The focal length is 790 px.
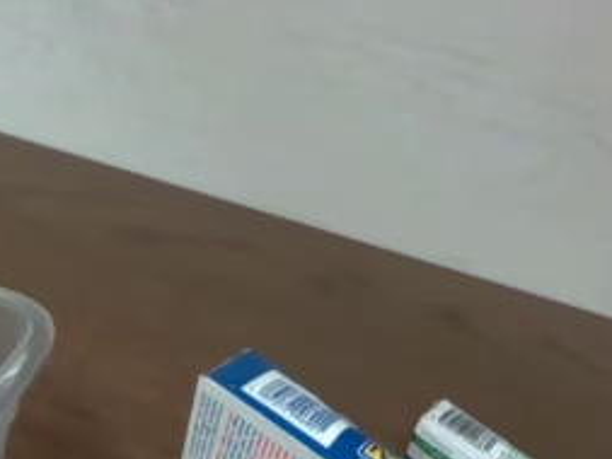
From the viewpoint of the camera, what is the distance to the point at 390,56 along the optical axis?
566 millimetres

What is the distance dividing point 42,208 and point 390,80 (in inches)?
10.15

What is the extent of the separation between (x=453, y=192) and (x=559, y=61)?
111 millimetres

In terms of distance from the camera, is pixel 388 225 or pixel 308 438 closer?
pixel 308 438

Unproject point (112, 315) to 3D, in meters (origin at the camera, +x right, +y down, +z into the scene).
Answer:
(-0.110, 0.049, 0.434)

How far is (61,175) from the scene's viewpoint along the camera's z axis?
1.884 feet

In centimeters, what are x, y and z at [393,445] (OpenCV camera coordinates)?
(4.4, 11.1, 40.3)

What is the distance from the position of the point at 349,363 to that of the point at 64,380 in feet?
0.557

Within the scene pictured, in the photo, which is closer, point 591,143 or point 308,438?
point 308,438

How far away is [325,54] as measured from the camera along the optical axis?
0.568 meters

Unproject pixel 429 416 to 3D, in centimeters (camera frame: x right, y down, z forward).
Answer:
(5.3, 8.3, 35.1)

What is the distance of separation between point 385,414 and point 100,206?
9.94 inches

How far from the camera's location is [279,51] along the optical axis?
570mm

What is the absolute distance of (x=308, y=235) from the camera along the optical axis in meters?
0.602

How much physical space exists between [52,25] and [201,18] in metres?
0.115

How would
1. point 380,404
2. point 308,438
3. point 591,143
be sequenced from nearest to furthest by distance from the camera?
point 308,438 → point 380,404 → point 591,143

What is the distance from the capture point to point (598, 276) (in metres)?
0.618

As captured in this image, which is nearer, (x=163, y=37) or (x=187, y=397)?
(x=187, y=397)

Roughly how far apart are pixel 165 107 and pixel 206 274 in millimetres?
155

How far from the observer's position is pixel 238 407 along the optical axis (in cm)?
23.8

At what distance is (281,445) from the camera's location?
232mm

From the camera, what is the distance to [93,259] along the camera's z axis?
0.481 meters

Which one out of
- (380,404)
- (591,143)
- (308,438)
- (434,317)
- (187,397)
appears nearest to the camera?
(308,438)
